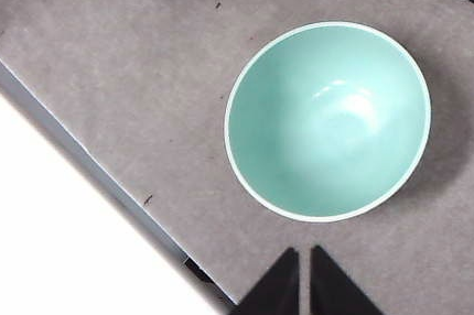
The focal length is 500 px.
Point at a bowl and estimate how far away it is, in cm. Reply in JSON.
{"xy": [329, 112], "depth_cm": 34.1}
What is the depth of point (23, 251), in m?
0.377
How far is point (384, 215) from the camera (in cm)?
31.6
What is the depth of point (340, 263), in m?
0.315
